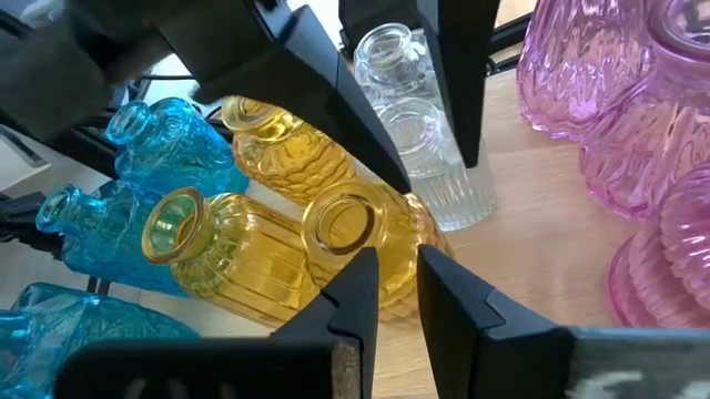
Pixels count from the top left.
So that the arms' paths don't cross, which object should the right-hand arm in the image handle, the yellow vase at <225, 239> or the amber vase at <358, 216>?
The amber vase.

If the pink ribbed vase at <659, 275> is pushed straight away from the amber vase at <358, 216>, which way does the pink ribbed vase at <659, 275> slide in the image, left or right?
Right.

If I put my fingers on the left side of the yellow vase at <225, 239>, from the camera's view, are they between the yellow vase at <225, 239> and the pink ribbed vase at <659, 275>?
No.

